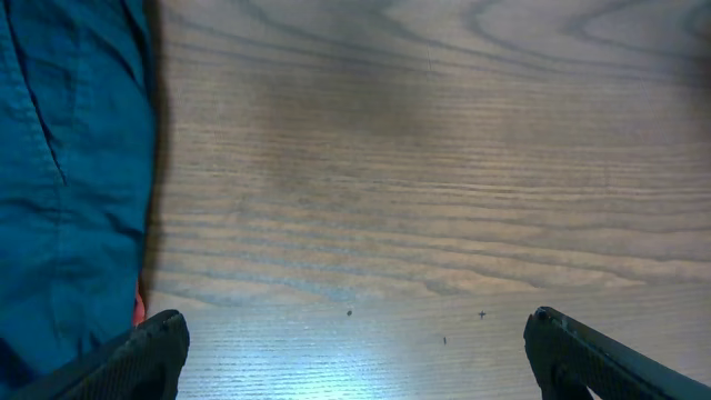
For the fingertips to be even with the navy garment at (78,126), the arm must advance 15.5 cm.
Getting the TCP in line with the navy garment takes 17.9 cm left and 1.4 cm up.
